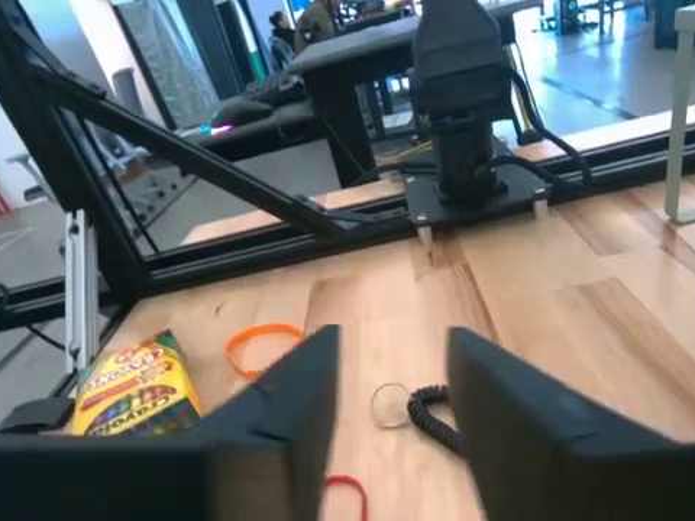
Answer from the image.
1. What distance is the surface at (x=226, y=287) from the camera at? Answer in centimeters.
About 47.0 cm.
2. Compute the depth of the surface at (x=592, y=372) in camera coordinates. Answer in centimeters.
About 25.6 cm.
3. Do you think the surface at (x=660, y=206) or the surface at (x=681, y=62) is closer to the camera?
The surface at (x=681, y=62).
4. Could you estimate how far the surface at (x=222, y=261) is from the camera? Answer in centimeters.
About 48.4 cm.
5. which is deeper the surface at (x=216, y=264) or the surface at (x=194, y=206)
The surface at (x=194, y=206).
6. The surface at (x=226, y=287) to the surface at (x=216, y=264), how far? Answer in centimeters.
About 2.8 cm.
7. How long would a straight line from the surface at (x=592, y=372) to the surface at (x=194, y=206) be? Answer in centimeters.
About 325.9 cm.
